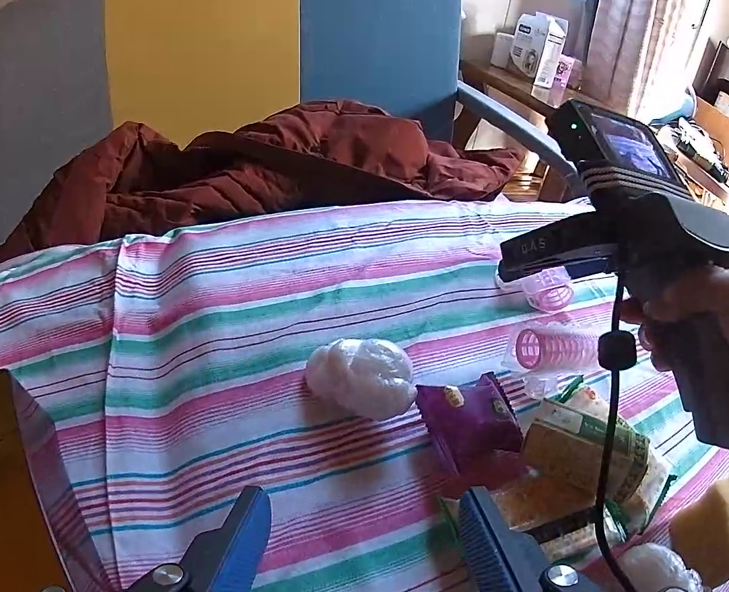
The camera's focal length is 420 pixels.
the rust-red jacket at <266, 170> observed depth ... 453 mm
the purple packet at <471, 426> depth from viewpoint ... 206 mm
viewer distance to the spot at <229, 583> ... 69 mm
